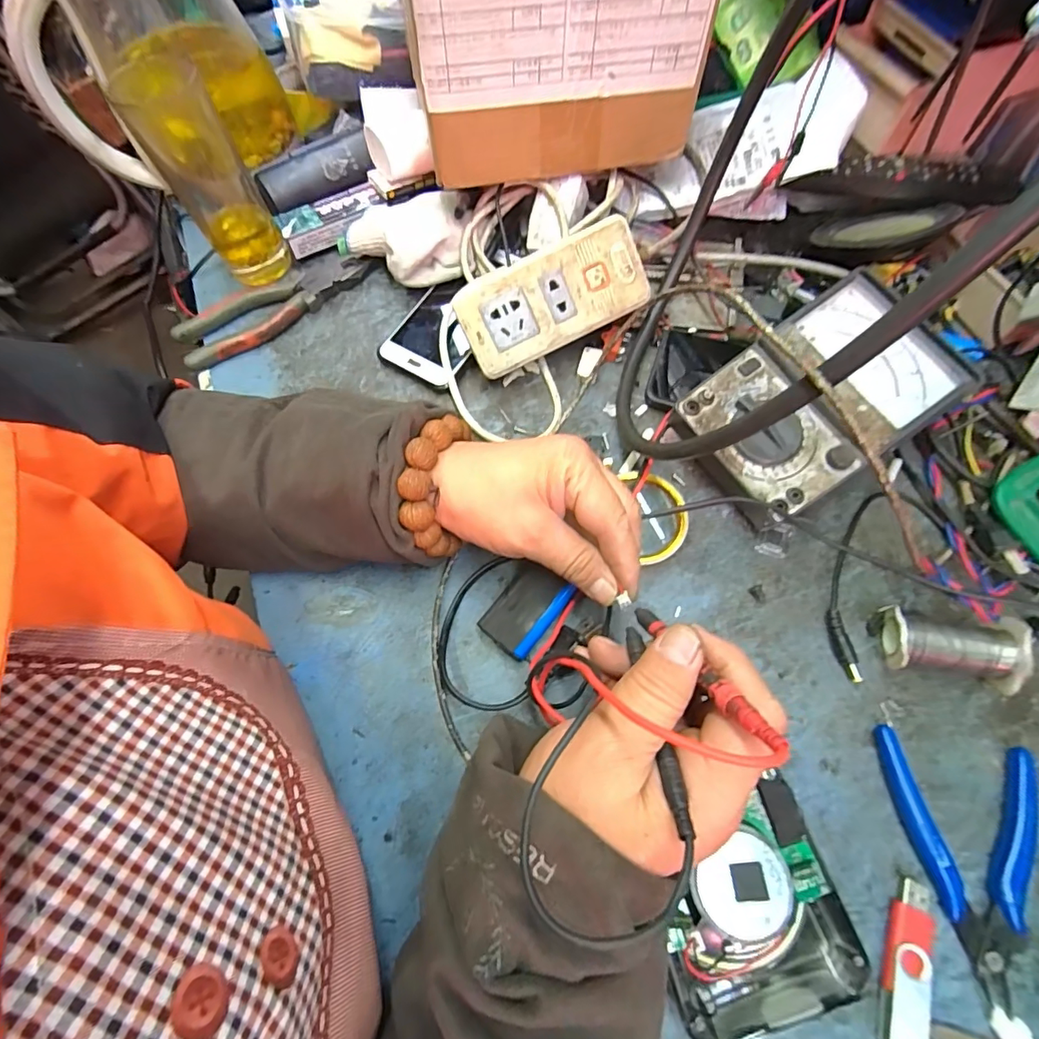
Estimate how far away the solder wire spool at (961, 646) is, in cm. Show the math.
Edges: (872, 632), (1034, 649)
Real size: about 9.8 cm
Apparent size = sqrt((1034 - 872)^2 + (649 - 632)^2) = 163 px
Focal length: about 490 px
Depth = focal length * real size / apparent size = 490 * 9.8 / 163 = 29.5 cm
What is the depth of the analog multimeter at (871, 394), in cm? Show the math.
Edges: (712, 478), (922, 328)
Real size: about 17.8 cm
Apparent size = sqrt((922 - 712)^2 + (478 - 328)^2) = 258 px
Depth = focal length * real size / apparent size = 490 * 17.8 / 258 = 33.8 cm
